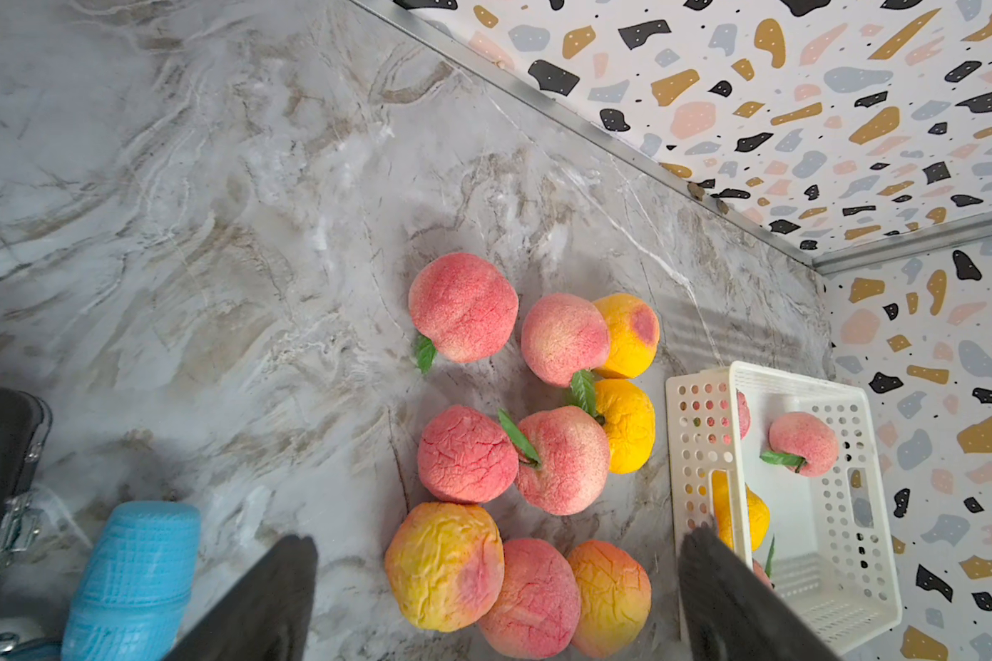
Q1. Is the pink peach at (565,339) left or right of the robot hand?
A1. right

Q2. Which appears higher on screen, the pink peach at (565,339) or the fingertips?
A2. the pink peach at (565,339)

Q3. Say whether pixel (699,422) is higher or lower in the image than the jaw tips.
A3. higher

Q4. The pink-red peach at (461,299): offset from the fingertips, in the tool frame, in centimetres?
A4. left 2.4 cm; down 6.4 cm; forward 21.4 cm

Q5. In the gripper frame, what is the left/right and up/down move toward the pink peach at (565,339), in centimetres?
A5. right 5.1 cm; down 11.1 cm

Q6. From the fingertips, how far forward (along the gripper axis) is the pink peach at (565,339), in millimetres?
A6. 242 mm

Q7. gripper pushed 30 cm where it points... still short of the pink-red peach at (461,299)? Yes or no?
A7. no

